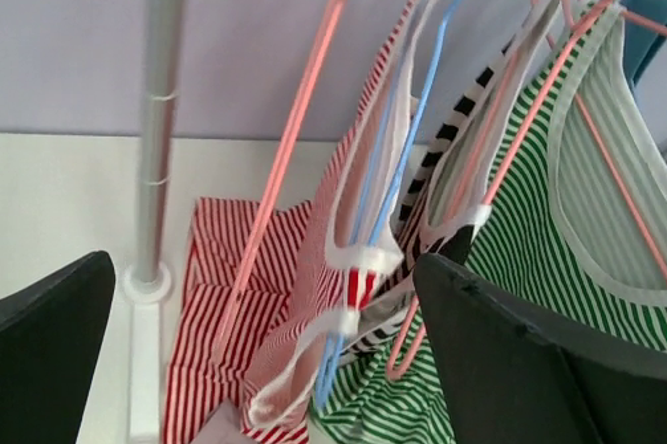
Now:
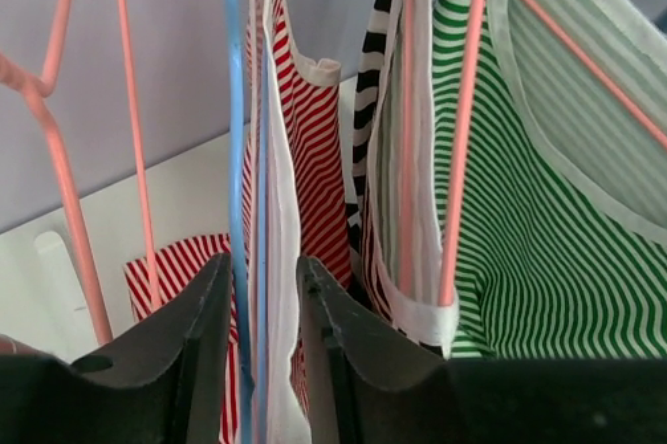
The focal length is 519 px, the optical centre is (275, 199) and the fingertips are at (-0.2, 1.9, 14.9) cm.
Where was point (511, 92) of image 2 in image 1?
[548, 171]
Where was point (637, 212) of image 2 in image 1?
[606, 271]
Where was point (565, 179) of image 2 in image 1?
[564, 241]
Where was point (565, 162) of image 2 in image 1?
[569, 229]
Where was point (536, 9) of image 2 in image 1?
[586, 117]
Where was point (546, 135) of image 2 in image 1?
[563, 208]
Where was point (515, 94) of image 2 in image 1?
[550, 173]
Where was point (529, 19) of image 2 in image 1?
[579, 123]
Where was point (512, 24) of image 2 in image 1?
[566, 124]
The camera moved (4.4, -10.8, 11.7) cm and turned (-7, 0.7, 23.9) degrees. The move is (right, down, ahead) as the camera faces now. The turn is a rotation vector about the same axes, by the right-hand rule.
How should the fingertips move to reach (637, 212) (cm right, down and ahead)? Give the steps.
Same point in image 1: (606, 271)
Lens distortion: small
Without the rotation = (606, 271) rotated by (7, -0.7, -23.9) degrees = (587, 70)
Parallax in y = 70 - 212 = -142 px
Pixels from centre = 70 - 199 = -129 px
Depth = (focal length * move down - pixels from centre * move ahead) / parallax = (519 * (-10.8) - (-129) * 11.7) / (-142) = (-5605.2 - (-1509.3)) / (-142) = -4095.9 / (-142) = 28.8 cm
Right of the camera ≈ 20.4 cm
Down from the camera ≈ 0.7 cm
Offset = (right, down, depth) - fingertips = (20.4, 0.7, 28.8) - (-0.2, 1.9, 14.9) = (20.6, -1.2, 13.9) cm
Between the fingers? no
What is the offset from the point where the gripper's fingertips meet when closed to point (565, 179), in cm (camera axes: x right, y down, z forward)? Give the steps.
Same point in image 1: (564, 241)
Lens distortion: small
Without the rotation = (564, 241) rotated by (7, -0.7, -23.9) degrees = (538, 59)
Parallax in y = 59 - 179 = -120 px
Pixels from centre = 59 - 199 = -140 px
Depth = (focal length * move down - pixels from centre * move ahead) / parallax = (519 * (-10.8) - (-140) * 11.7) / (-120) = (-5605.2 - (-1638)) / (-120) = -3967.2 / (-120) = 33.1 cm
Right of the camera ≈ 18.7 cm
Down from the camera ≈ -1.3 cm
Offset = (right, down, depth) - fingertips = (18.7, -1.3, 33.1) - (-0.2, 1.9, 14.9) = (18.9, -3.2, 18.2) cm
Between the fingers? no
